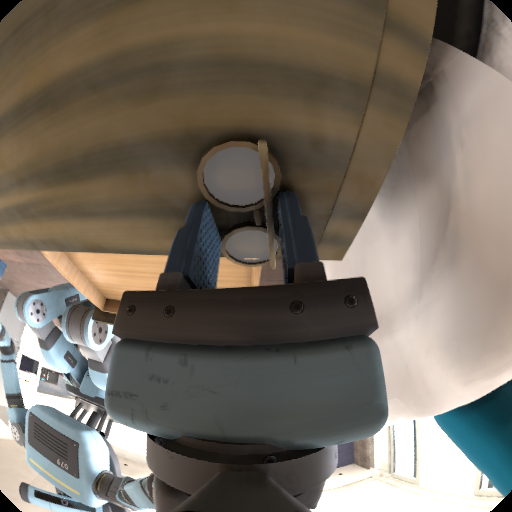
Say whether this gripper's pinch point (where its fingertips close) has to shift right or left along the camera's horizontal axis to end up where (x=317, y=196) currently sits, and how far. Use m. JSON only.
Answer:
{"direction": "right", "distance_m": 0.042}

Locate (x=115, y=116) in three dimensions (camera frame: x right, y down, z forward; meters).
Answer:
(-0.071, -0.070, 0.072)

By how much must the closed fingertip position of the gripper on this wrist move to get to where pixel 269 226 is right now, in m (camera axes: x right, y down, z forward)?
(0.014, 0.005, -0.006)

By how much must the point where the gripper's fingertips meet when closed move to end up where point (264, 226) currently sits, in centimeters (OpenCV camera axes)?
(1.1, 0.4, 0.2)

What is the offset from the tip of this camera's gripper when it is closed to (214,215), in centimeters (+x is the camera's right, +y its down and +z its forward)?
(-2.0, -0.3, 0.0)

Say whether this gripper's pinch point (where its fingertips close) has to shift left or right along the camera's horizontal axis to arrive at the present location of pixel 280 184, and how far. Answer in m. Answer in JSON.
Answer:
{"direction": "right", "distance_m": 0.020}

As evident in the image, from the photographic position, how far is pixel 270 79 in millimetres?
66

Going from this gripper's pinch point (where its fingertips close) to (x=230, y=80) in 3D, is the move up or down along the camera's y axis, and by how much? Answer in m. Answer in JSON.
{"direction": "up", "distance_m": 0.052}

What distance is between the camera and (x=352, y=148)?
9.1 centimetres

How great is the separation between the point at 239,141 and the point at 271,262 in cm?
9.0

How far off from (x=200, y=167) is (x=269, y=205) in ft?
0.14

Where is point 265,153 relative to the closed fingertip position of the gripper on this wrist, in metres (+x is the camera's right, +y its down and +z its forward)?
(0.010, -0.024, -0.042)

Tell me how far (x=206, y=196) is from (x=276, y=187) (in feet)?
0.13

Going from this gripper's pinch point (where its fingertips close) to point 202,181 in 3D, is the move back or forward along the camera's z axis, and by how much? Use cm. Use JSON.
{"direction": "back", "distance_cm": 2.7}

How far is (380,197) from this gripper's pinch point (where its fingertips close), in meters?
0.17

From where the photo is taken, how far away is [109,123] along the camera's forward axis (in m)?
0.07

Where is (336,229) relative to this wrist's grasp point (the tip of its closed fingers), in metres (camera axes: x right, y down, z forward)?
(0.063, 0.004, 0.010)

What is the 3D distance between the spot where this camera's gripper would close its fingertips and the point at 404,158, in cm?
16.3

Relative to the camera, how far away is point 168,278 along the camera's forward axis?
0.270ft

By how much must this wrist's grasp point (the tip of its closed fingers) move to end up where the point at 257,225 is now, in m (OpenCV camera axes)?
(0.007, 0.004, 0.001)
